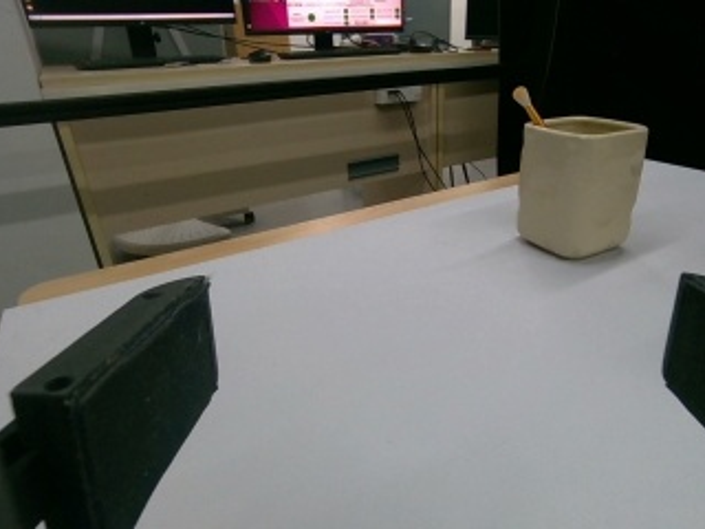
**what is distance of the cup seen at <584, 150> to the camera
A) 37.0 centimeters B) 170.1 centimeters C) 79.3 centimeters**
A)

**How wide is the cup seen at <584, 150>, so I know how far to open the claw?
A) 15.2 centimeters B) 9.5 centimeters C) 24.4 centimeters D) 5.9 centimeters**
B)

